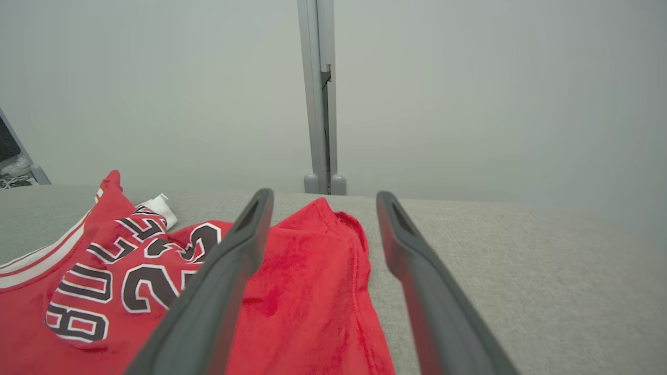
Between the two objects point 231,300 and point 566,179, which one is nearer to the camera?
point 231,300

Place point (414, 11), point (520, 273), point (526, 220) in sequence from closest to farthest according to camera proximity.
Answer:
point (520, 273) → point (526, 220) → point (414, 11)

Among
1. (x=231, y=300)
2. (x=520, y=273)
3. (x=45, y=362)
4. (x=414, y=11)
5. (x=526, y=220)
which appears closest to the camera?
(x=231, y=300)

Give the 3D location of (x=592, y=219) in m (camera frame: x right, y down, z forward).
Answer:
(0.315, 0.039, 0.313)

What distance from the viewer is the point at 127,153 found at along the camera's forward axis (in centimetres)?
71.8

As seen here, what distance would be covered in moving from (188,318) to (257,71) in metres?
0.578

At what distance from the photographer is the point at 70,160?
0.767 metres

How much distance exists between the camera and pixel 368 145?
0.595m

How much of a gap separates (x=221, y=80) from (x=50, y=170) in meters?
0.749

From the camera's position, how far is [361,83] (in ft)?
1.733

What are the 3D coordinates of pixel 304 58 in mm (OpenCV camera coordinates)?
(-59, -261, 522)

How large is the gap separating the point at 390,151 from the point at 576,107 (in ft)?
1.161

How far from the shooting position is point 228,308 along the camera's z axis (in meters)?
0.064

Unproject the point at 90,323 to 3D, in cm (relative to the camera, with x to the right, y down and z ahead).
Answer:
(-18.3, 10.3, 18.7)

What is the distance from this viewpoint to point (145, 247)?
0.717 feet

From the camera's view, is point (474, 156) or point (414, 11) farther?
point (474, 156)

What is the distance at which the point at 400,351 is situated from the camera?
0.604 feet

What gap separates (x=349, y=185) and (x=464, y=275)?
43.5cm

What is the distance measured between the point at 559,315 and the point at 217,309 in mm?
262

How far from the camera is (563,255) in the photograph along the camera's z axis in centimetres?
26.0

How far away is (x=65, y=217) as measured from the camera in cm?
33.9

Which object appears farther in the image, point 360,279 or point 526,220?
point 526,220

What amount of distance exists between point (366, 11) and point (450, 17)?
0.478 ft
